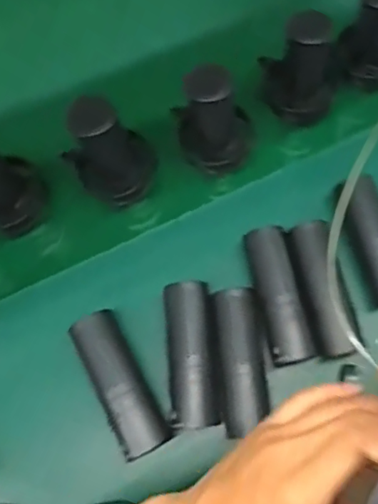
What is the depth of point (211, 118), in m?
0.612
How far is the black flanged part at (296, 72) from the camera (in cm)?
68.2
